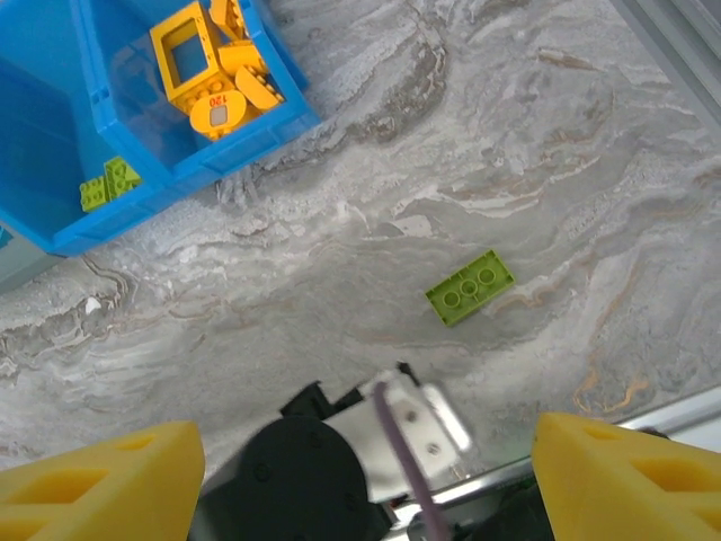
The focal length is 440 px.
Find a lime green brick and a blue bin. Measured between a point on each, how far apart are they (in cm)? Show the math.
Lime green brick: at (484, 278), depth ~ 33.8 cm
Blue bin: at (53, 95), depth ~ 52.3 cm
Gap in the image plane ~ 51.4 cm
Depth gap = 52.3 - 33.8 = 18.5 cm
Distance = sqrt(gap in the image plane**2 + depth gap**2) = sqrt(51.4**2 + 18.5**2) = 54.6 cm
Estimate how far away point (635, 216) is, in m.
0.330
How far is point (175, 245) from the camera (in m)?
0.457
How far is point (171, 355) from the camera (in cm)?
43.7
